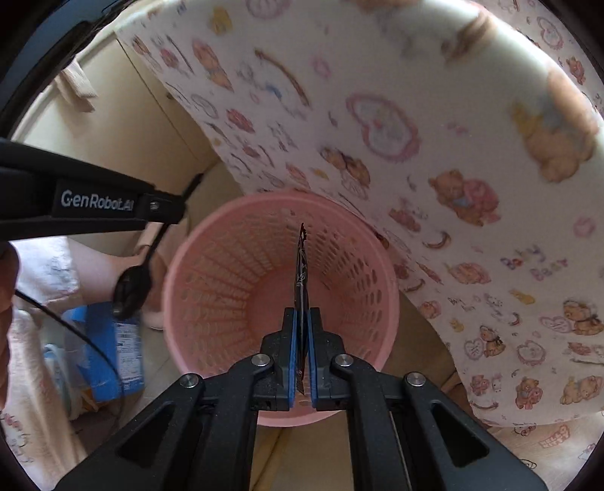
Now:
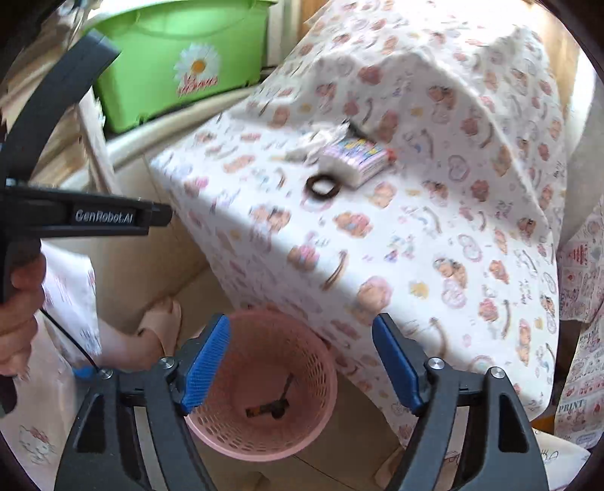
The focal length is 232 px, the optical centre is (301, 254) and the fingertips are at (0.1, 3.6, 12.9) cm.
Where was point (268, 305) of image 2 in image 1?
[294, 186]
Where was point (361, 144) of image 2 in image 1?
out of view
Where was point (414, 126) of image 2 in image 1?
out of view
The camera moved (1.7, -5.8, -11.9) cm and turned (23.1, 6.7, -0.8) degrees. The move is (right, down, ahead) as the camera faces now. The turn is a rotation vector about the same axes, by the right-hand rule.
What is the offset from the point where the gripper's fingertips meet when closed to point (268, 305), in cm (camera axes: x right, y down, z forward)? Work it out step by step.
Same point in image 1: (294, 186)
Lens distortion: too large to triangulate
Depth ≈ 37.0 cm
Right of the camera ≈ -5.4 cm
Down from the camera ≈ 8.3 cm
From the fingertips = (right, down, depth) − fingertips = (-5.4, 8.3, 37.0) − (0.1, 3.6, 12.9) = (-5.5, 4.7, 24.1) cm
Between the fingers? no
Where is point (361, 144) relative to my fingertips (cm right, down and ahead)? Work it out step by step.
Same point in image 1: out of view, so can't triangulate
Depth ≈ 24.2 cm
Right of the camera ≈ 7.0 cm
Down from the camera ≈ -12.8 cm
From the fingertips = (right, down, depth) − fingertips = (7.0, -12.8, 24.2) − (0.1, 3.6, 12.9) = (6.9, -16.4, 11.3) cm
Between the fingers? no
